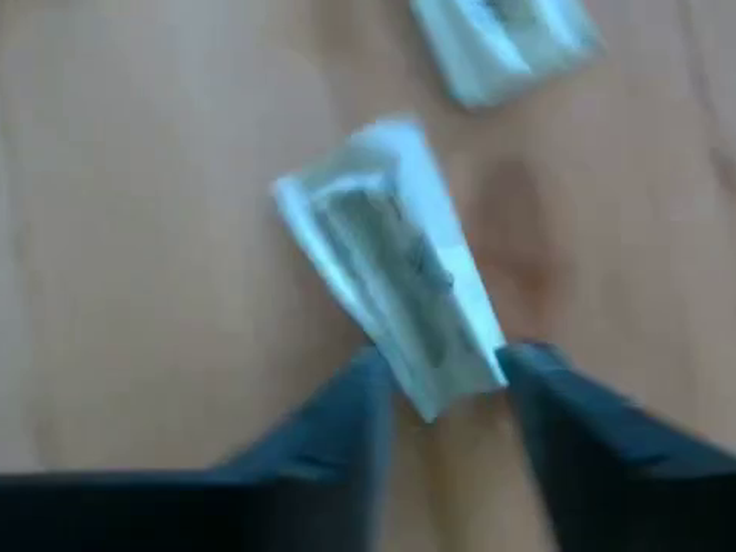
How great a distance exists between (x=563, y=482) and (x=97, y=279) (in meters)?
0.100

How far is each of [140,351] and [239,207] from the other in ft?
0.122

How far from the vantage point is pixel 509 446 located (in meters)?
0.100

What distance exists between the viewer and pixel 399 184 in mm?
98

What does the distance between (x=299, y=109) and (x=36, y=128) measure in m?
0.058

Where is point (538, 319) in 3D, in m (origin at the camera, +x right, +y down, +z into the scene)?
(0.035, 0.009, 0.100)

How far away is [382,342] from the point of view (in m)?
0.100

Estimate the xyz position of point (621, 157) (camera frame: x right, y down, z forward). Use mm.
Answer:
(53, -25, 99)

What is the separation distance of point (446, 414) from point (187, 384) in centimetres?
5.5

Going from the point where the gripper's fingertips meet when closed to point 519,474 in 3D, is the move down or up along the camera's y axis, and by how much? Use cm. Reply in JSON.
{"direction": "down", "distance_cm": 2.2}

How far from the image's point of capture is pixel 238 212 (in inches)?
4.23

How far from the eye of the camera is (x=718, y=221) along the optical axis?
0.316 feet

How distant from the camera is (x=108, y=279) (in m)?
0.110

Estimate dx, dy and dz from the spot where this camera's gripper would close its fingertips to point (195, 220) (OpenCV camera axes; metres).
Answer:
(-0.055, -0.031, 0.001)

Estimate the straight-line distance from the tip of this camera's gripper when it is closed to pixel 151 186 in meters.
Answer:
0.075

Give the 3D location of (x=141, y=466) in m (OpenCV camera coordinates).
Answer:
(-0.047, 0.040, 0.108)

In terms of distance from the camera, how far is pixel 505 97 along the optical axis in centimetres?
10.2

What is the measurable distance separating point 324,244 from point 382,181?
0.68 inches

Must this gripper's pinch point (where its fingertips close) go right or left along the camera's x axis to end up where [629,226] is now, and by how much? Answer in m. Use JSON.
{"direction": "right", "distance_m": 0.035}

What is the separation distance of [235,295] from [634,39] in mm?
99

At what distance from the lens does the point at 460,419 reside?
0.101 meters

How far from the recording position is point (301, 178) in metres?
0.106
